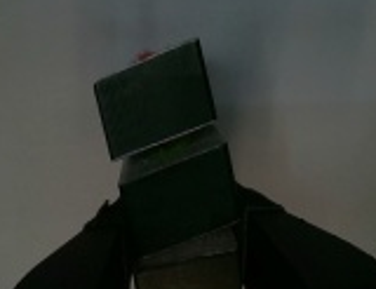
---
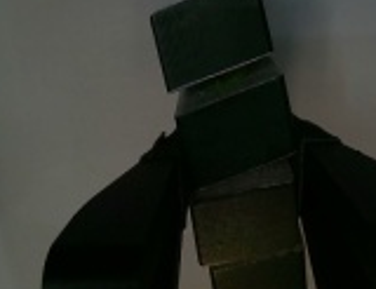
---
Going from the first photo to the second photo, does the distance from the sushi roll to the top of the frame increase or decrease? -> decrease
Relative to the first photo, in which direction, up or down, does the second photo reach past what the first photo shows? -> down
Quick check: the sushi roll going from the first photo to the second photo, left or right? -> right
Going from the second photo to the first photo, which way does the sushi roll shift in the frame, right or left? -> left
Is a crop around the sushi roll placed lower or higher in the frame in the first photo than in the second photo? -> lower
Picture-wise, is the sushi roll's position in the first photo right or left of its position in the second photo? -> left
